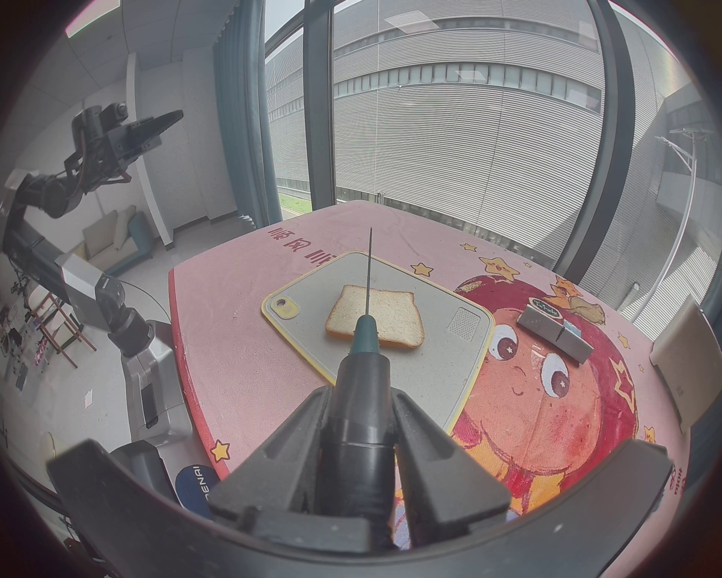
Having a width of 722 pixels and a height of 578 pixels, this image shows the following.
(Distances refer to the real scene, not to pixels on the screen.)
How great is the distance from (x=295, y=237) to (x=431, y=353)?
344 millimetres

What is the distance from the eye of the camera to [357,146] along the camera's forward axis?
0.957 meters

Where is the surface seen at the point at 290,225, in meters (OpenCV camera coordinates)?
(-0.171, -0.153, 0.444)

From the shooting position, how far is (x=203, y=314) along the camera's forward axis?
0.741ft

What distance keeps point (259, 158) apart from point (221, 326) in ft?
5.421

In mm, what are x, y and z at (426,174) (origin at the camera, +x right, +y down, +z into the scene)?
(296, -516, 777)

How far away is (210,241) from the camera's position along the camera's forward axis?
1.884 m

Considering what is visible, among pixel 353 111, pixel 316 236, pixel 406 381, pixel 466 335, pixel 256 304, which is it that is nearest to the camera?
pixel 406 381

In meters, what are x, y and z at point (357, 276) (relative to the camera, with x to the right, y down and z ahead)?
(-0.006, -0.020, 0.289)

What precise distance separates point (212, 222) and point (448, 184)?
3.070 m

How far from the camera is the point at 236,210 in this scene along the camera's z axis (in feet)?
7.920

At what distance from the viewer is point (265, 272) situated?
0.300m

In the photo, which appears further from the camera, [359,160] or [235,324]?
[359,160]

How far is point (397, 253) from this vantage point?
34.8cm

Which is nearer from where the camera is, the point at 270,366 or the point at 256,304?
the point at 270,366

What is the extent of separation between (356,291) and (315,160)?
1154 millimetres

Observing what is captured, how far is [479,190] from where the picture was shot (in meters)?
0.652

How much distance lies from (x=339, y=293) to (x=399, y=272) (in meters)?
0.102

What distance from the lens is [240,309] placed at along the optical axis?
0.237 m

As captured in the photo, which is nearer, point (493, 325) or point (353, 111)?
point (493, 325)

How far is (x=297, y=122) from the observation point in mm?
1133

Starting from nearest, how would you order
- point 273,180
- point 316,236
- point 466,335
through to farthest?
point 466,335 → point 316,236 → point 273,180

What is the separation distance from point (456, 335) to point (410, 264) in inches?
5.96
